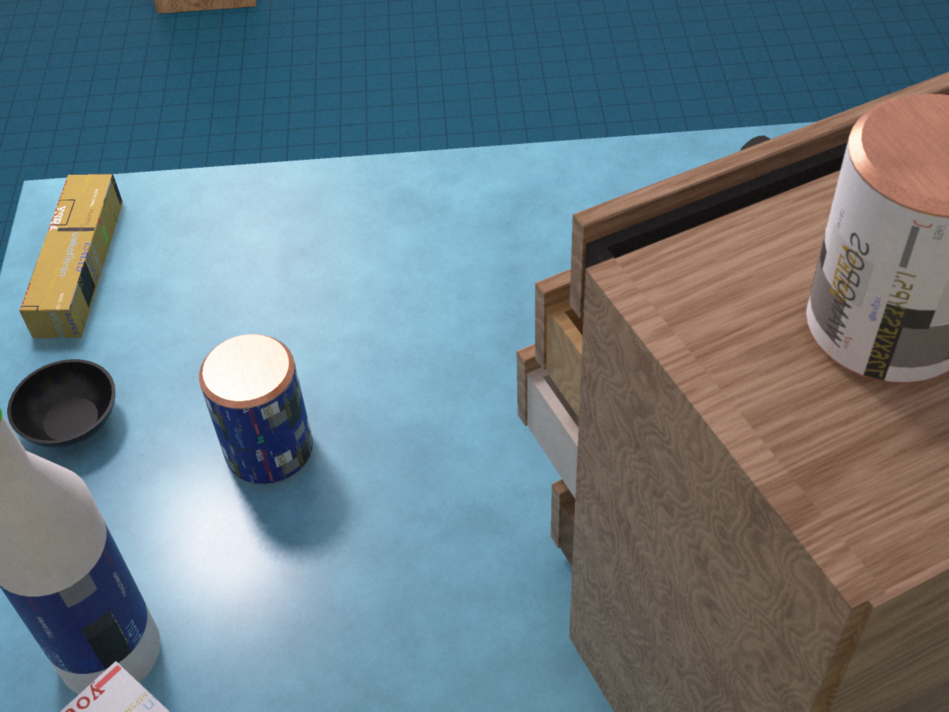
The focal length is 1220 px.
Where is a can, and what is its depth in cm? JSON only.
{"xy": [257, 408], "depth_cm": 92.1}
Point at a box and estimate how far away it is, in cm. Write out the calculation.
Position in the image: (72, 257)
Edge pixels: (42, 246), (103, 265)
Span in pixels = sqrt((103 - 42)^2 + (265 - 246)^2) = 64 px
Actual span: about 5.7 cm
Depth = focal length * actual span / span in pixels = 1220 * 5.7 / 64 = 108.7 cm
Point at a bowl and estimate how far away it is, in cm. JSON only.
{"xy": [62, 403], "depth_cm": 105.8}
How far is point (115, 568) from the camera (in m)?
0.811
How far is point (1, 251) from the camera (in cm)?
206.2
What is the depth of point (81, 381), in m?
1.061
